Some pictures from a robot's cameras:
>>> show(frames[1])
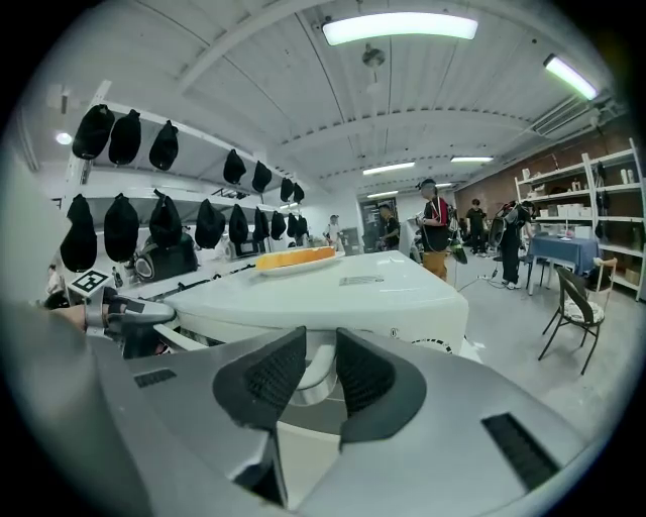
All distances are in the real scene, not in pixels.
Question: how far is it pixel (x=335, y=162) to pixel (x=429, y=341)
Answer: 4178 millimeters

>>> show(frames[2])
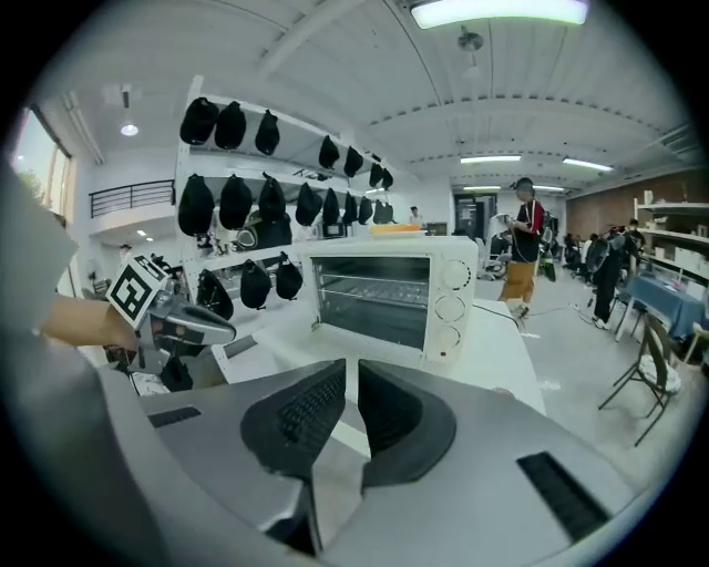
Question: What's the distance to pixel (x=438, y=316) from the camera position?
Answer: 297 millimeters

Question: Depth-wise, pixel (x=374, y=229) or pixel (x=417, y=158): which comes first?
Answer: pixel (x=374, y=229)

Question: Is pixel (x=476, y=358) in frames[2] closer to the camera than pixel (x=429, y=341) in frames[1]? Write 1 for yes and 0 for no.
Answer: 0

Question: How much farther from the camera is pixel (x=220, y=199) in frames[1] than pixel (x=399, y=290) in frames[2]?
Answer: 442 millimeters

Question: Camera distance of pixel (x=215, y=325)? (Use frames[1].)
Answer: 141 millimeters

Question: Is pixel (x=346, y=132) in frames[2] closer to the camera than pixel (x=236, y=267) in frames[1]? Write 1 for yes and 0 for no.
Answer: 0

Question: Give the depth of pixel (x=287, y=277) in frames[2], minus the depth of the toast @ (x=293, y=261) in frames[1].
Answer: 655 millimeters

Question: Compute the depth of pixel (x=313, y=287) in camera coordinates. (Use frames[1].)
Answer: 153 millimeters

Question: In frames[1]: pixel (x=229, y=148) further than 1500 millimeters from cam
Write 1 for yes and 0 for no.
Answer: 0

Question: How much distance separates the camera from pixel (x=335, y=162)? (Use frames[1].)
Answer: 3502 millimeters

